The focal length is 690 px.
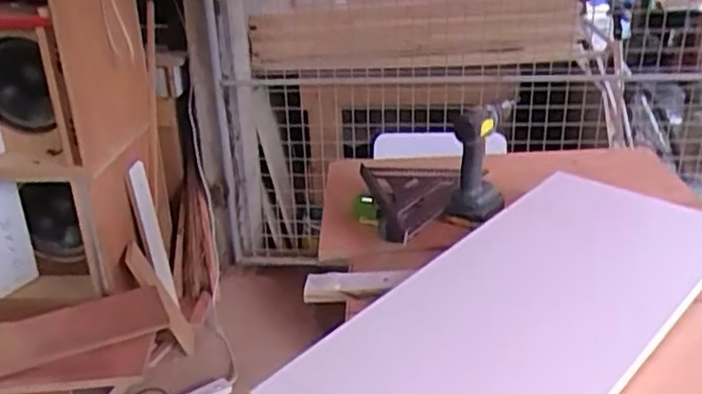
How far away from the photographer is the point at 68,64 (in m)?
1.686

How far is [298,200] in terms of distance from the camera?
2607 mm

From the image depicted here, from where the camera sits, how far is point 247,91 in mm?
2315

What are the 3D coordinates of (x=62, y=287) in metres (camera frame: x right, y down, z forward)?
(-0.871, 0.273, 2.083)

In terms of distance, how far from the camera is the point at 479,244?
1242 mm

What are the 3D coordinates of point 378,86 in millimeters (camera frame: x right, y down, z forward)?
(91, -363, 2266)

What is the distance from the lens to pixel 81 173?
1.804 metres

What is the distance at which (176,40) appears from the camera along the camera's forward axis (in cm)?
236.0

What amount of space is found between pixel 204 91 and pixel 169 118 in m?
0.157

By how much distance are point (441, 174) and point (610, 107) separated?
146.1 centimetres

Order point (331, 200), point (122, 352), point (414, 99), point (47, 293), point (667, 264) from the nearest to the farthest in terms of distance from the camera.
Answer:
point (667, 264), point (331, 200), point (122, 352), point (47, 293), point (414, 99)

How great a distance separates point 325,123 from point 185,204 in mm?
592

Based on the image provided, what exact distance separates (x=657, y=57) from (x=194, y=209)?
5.424ft

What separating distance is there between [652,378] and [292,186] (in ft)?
5.866

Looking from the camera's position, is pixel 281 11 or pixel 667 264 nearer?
pixel 667 264

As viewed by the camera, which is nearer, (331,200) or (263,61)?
(331,200)

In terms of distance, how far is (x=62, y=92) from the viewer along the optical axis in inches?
67.50

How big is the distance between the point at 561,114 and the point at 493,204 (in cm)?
116.7

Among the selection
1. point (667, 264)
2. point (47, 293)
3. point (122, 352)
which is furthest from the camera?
point (47, 293)

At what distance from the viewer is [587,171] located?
1611 millimetres

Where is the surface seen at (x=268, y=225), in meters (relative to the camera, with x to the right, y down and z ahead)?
(-0.314, 0.109, 2.630)

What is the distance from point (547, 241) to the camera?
50.48 inches

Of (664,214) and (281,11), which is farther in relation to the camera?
(281,11)
